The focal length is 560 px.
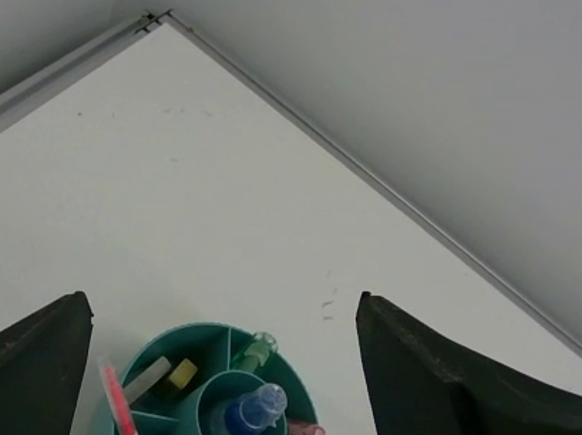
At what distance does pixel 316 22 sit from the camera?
723mm

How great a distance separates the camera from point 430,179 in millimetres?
797

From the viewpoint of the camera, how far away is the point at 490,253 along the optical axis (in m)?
0.833

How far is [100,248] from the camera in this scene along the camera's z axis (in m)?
0.484

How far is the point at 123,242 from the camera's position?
1.639ft

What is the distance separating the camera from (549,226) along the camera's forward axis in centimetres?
77.8

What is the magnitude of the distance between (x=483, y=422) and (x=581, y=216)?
767 millimetres

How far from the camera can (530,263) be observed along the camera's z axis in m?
0.820

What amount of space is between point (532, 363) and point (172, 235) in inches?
19.23

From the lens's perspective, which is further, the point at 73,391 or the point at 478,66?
the point at 478,66

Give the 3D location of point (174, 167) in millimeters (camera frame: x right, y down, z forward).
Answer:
(-124, -53, 584)

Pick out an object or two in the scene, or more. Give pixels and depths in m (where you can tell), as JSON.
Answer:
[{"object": "green marker", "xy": [256, 350], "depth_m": 0.392}, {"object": "clear blue-capped bottle", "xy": [249, 414]}, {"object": "pink marker", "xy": [305, 434], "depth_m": 0.373}]

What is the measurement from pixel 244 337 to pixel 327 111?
0.460 meters

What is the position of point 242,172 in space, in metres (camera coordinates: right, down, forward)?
(-0.056, -0.051, 0.636)

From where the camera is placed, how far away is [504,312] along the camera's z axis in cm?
75.1

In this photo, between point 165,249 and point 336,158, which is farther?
point 336,158

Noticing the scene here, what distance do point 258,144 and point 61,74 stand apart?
238mm

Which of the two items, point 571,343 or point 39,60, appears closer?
point 39,60
